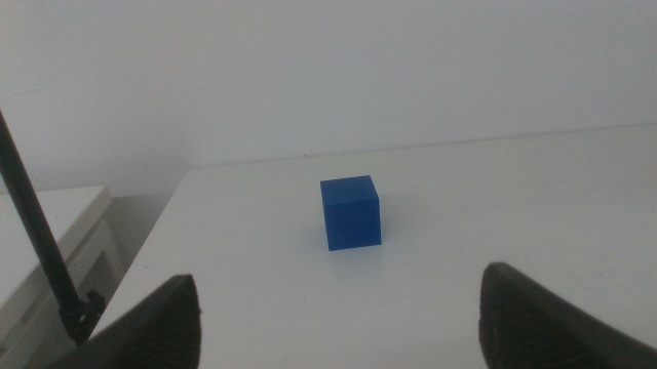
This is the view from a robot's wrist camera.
Input: Tell me the width of the blue cube in the real world. Measure in millimeters.
Output: 49
